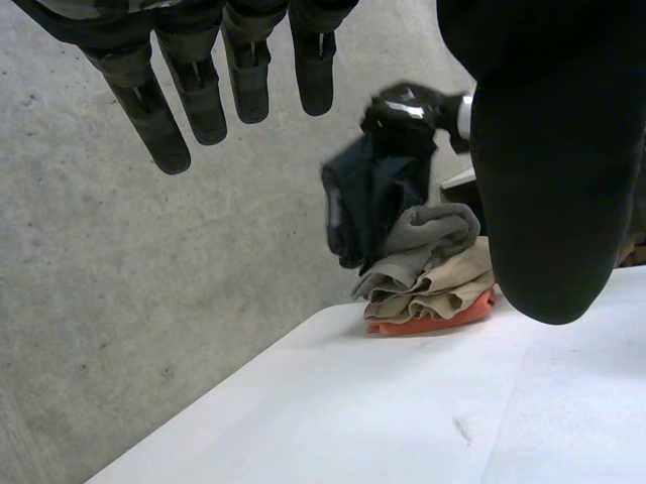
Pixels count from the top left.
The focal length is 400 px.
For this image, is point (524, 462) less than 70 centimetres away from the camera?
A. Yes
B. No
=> A
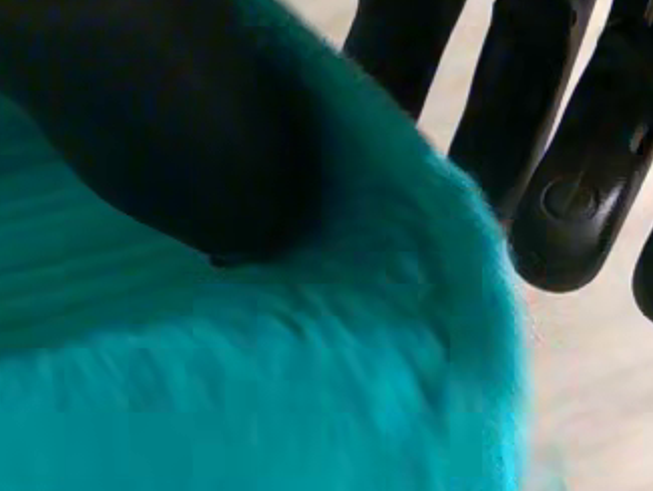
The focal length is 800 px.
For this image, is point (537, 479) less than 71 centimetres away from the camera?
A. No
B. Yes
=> B
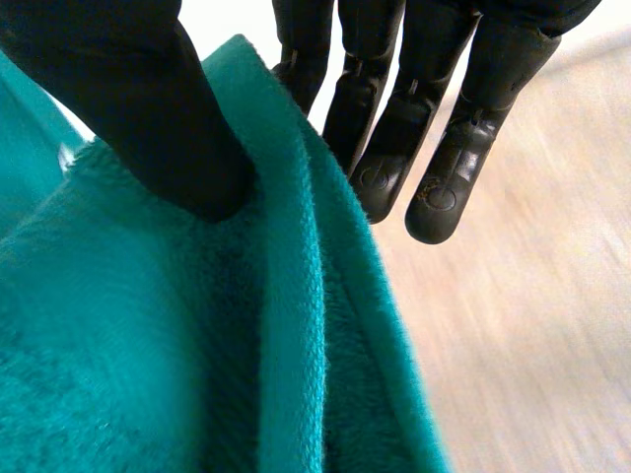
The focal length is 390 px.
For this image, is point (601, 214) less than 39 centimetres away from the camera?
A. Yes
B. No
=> B
